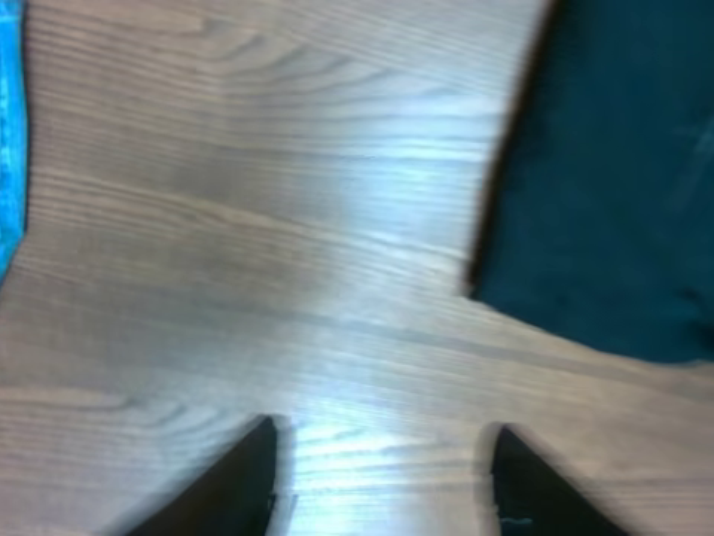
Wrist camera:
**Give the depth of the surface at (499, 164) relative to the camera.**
37 centimeters

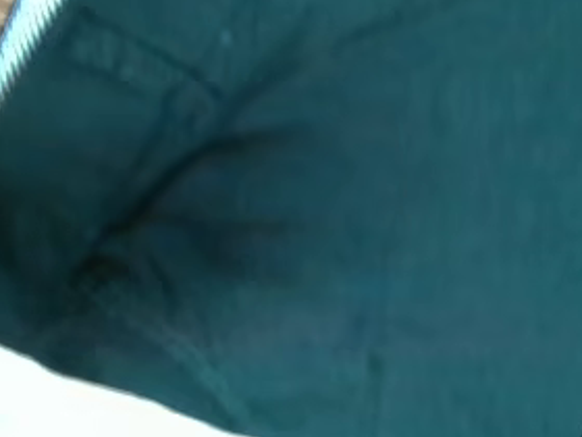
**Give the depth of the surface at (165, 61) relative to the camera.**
20 centimeters

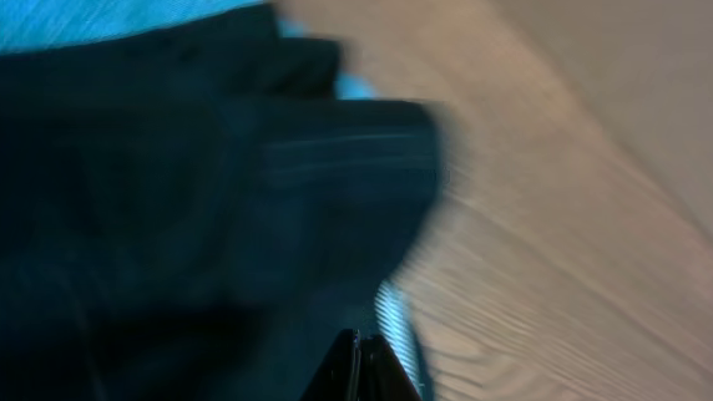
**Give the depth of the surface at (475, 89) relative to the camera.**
31 centimeters

